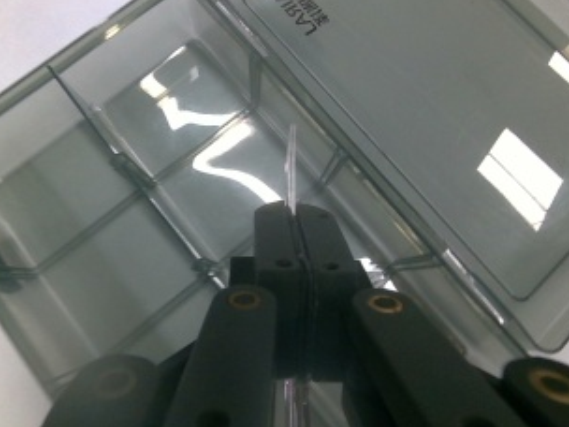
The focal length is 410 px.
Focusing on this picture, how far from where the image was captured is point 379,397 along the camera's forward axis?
6.3 cm

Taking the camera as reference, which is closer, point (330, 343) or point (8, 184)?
point (330, 343)

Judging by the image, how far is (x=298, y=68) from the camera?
0.594ft

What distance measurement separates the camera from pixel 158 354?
167 millimetres

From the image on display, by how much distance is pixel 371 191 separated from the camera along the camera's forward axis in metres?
0.16

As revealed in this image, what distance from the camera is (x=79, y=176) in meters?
0.18

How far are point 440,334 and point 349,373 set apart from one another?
2.0 centimetres

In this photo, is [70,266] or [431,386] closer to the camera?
[431,386]

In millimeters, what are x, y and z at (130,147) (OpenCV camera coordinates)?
(-71, -30, 181)

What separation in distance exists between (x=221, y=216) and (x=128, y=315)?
58 millimetres

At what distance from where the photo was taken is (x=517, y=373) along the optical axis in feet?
0.19

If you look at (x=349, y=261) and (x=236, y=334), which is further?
(x=349, y=261)

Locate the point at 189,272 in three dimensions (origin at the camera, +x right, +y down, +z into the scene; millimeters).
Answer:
(-41, 25, 173)

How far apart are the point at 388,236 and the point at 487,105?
0.08 metres

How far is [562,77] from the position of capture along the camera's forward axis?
194mm

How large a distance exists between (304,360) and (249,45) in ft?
0.41

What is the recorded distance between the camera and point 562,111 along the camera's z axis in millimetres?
191

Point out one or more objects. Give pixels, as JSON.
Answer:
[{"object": "thin clear divider strip", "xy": [291, 165]}]
